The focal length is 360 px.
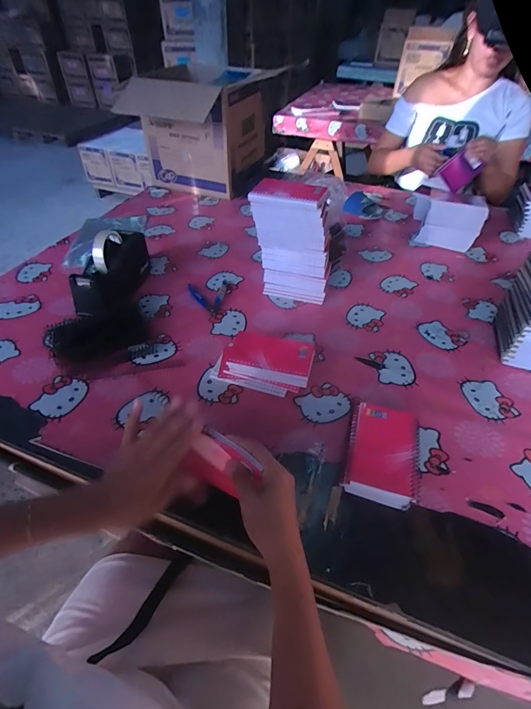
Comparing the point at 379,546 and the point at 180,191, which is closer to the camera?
the point at 379,546

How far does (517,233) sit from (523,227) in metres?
0.02

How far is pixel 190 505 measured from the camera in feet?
1.47

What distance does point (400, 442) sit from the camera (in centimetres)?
49.3

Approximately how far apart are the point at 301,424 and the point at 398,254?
62.4cm

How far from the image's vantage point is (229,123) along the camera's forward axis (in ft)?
3.45

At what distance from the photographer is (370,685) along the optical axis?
1010 mm

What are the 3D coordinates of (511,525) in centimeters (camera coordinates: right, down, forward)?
(30.7, 21.3, 44.8)

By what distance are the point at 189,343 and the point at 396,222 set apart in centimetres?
79.3

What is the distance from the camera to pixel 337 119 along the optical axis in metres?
2.10

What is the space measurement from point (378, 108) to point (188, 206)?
1.79 meters

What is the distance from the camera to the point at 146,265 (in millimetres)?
813

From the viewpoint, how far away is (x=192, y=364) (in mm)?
625

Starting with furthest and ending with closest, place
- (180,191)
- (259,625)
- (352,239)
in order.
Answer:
(180,191), (352,239), (259,625)

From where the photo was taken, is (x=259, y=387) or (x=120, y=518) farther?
(x=259, y=387)

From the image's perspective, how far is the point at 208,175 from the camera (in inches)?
47.95

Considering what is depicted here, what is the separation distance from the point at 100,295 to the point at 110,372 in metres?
0.18

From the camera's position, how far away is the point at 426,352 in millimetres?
675

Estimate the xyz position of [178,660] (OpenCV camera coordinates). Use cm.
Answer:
(-11.4, 40.0, 47.0)

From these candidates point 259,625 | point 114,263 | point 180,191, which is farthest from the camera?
point 180,191

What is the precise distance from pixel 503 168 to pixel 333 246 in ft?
2.70

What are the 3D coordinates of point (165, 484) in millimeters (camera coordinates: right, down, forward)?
(-113, 147, 408)

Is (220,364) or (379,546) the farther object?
(220,364)
